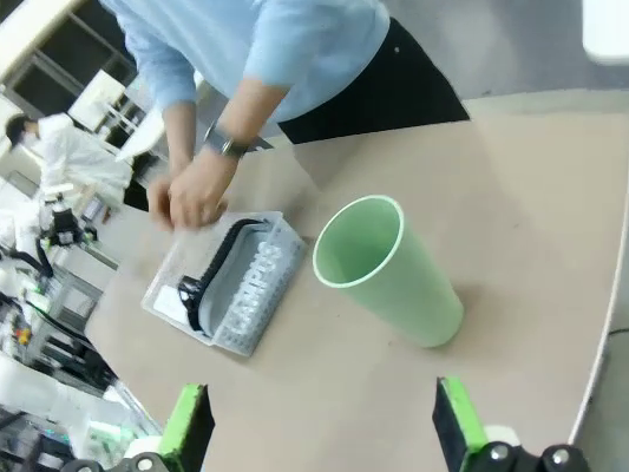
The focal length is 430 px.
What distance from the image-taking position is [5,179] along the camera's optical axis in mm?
4516

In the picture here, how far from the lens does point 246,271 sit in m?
0.606

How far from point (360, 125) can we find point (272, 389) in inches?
19.96

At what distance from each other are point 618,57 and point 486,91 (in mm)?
1503

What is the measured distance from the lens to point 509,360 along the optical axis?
0.356m

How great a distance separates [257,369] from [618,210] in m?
0.479

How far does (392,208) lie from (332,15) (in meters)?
0.347

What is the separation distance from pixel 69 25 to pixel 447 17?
488.1 centimetres

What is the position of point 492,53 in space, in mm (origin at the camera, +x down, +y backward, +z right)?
(-956, -1965, 925)

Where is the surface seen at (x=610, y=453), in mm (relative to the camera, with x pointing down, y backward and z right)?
(538, -800, 759)

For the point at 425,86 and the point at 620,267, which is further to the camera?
the point at 425,86

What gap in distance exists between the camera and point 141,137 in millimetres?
1927

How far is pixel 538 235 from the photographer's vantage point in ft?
1.322

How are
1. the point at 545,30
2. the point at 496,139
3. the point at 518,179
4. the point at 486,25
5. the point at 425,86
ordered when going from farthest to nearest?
the point at 486,25 → the point at 545,30 → the point at 425,86 → the point at 496,139 → the point at 518,179

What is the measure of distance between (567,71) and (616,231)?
164.6 centimetres

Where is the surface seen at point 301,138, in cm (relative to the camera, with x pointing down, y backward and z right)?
(-20.4, -88.0, -2.7)

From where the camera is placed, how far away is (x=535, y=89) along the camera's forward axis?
164.8 cm

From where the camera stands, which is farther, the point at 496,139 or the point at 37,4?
the point at 37,4

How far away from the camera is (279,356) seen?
0.544 meters

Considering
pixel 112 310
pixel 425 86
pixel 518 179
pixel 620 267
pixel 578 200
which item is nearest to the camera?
pixel 620 267

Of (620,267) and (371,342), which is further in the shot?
(371,342)

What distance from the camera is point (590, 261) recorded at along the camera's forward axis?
0.350 meters

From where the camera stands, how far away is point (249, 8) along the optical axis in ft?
1.956
